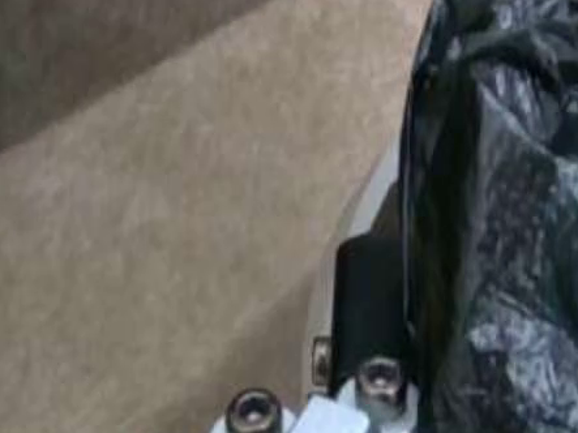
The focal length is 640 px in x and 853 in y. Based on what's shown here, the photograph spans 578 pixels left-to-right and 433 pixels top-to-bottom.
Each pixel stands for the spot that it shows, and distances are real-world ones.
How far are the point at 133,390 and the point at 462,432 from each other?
13.74 inches

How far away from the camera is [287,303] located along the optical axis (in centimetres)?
44.8

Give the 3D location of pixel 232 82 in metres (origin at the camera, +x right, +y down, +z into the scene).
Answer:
(-0.042, -0.077, 0.493)

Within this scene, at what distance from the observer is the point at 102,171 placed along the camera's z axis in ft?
1.472

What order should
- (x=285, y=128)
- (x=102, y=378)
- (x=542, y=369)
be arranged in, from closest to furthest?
(x=542, y=369)
(x=102, y=378)
(x=285, y=128)

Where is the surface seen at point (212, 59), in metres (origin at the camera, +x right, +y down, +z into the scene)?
(-0.058, -0.090, 0.495)

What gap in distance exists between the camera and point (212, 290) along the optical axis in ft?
1.445

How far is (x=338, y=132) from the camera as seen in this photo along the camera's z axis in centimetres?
50.1

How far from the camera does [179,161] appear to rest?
18.25 inches

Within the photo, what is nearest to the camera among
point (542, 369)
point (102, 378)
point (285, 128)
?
point (542, 369)

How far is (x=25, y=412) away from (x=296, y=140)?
230 mm

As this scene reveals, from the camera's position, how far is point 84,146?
0.451 m

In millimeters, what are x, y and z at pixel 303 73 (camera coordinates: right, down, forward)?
(12, -86, 510)

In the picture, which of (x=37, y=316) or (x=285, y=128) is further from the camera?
(x=285, y=128)

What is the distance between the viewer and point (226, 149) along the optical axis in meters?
0.475

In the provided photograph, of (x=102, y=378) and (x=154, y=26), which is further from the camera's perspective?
(x=154, y=26)

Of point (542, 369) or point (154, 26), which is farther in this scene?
point (154, 26)

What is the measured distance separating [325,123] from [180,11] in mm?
128

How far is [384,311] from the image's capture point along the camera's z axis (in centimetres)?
11.2

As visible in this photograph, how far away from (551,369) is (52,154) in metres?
0.411

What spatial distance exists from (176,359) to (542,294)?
35.7 centimetres

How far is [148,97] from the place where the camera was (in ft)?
1.551

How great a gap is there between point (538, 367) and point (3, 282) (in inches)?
15.35
